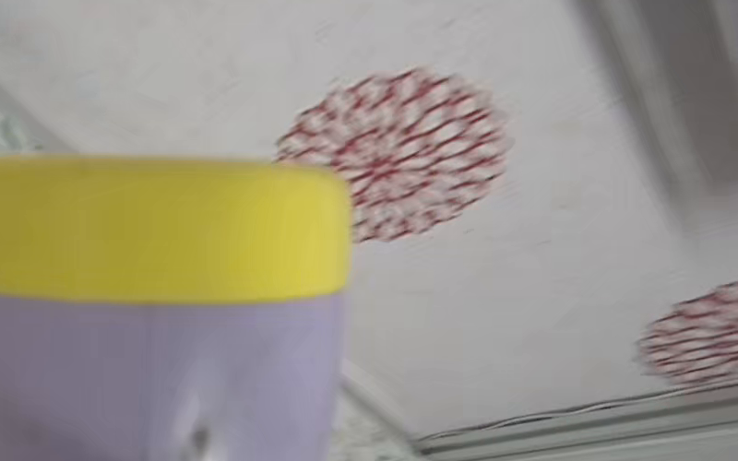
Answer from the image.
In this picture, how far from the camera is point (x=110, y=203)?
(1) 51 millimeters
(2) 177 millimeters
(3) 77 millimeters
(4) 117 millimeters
(1)
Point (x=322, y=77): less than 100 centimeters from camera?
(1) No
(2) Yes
(2)
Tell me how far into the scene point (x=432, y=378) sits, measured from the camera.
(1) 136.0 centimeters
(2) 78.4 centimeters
(2)
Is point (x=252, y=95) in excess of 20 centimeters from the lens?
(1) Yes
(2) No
(1)
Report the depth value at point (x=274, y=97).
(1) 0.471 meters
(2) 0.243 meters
(1)
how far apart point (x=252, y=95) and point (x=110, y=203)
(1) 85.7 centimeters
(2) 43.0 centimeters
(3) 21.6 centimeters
(2)
